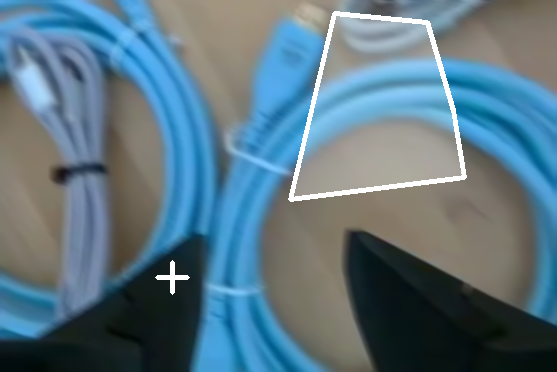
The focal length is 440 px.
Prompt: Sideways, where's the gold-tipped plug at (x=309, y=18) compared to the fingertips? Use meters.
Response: 0.018 m right

